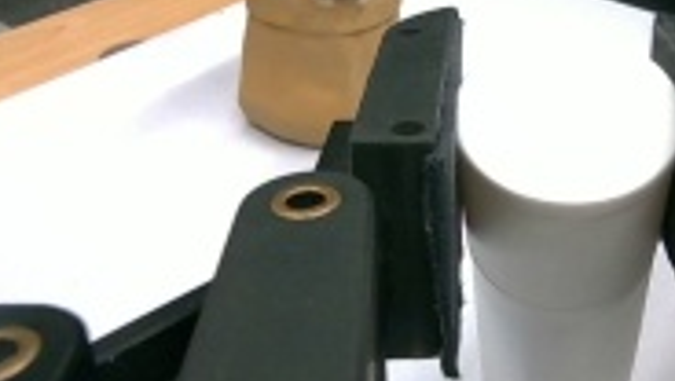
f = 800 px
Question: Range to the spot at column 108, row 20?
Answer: From the look of it, the spot at column 108, row 20 is 21.2 in from the camera.

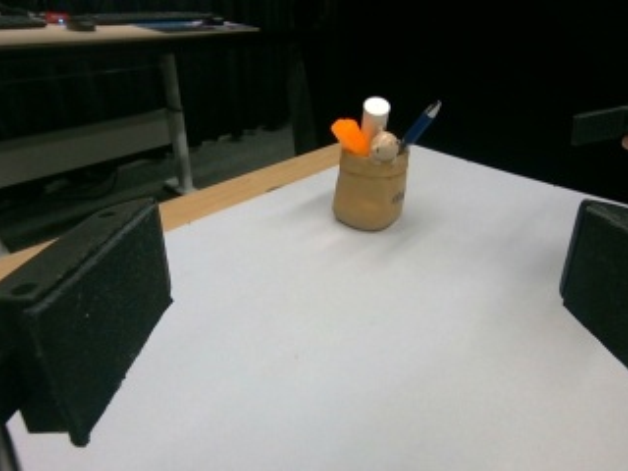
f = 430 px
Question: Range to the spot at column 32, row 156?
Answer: From the look of it, the spot at column 32, row 156 is 60.6 in from the camera.

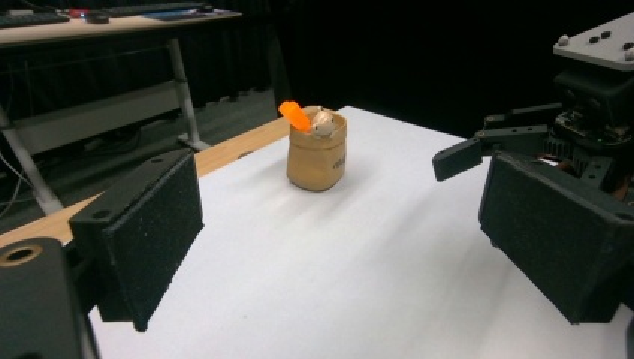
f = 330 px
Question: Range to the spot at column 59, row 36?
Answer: From the look of it, the spot at column 59, row 36 is 36.0 in from the camera.

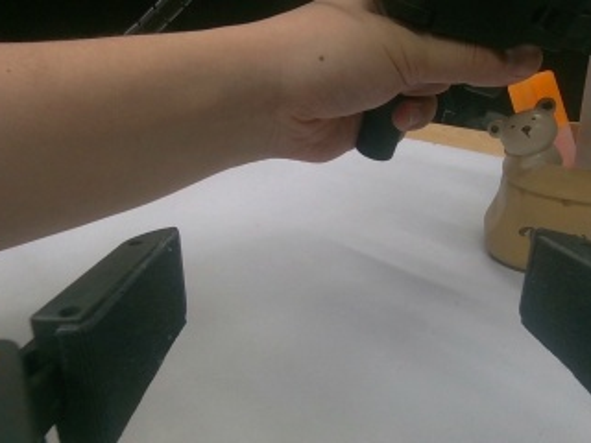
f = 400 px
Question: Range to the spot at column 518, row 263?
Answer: From the look of it, the spot at column 518, row 263 is 9.8 in from the camera.

